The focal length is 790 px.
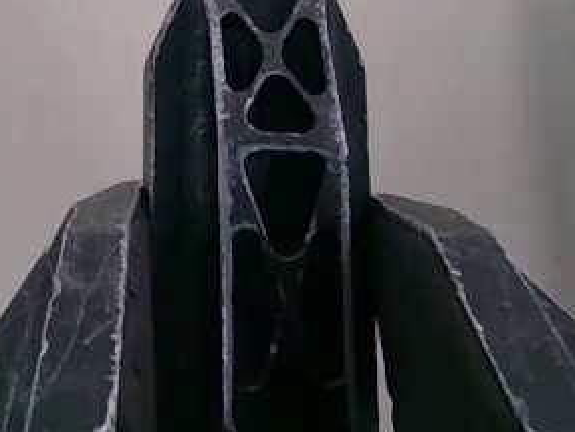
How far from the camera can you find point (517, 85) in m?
0.167

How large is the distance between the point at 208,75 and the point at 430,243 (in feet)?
0.098

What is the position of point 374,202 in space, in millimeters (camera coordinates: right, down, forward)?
(10, -2, 90)

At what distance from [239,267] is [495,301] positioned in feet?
0.084

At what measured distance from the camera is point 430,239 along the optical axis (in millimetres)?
78

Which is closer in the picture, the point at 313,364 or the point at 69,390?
the point at 69,390

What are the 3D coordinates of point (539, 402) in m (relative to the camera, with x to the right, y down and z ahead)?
(0.019, 0.014, 0.064)

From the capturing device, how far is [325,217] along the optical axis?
0.086 metres

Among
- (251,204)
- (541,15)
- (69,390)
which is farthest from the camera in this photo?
(541,15)

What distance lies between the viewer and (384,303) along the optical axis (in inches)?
3.42

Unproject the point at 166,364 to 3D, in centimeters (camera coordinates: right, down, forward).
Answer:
(-1.2, 1.5, 8.1)

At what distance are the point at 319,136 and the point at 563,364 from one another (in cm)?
3.5

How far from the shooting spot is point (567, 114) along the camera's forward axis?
0.168 m

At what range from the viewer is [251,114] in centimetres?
8.7

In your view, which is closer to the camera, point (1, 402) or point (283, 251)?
point (1, 402)

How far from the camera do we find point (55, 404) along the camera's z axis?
0.195ft

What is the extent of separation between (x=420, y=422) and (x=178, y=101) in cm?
4.1

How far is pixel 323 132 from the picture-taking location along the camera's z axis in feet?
0.289

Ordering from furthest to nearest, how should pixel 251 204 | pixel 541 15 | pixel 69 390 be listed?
pixel 541 15 → pixel 251 204 → pixel 69 390

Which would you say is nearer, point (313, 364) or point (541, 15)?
point (313, 364)

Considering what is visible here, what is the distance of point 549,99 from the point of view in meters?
0.168

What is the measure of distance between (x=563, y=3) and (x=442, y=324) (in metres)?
0.126
